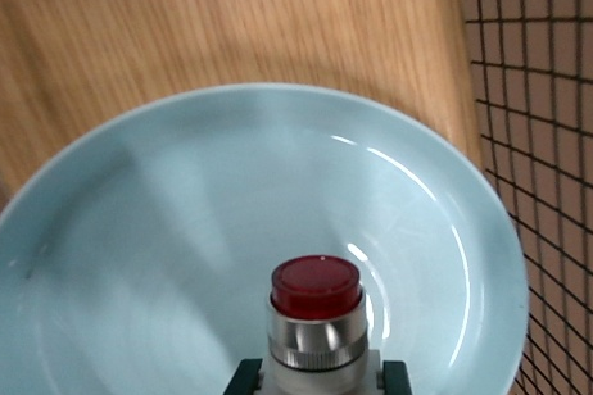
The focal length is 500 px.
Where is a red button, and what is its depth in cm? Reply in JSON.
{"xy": [313, 286], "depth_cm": 12.4}
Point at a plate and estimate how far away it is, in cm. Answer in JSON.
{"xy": [120, 289], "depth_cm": 16.8}
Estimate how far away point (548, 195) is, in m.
0.150
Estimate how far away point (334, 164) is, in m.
0.165
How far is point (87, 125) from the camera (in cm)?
15.1
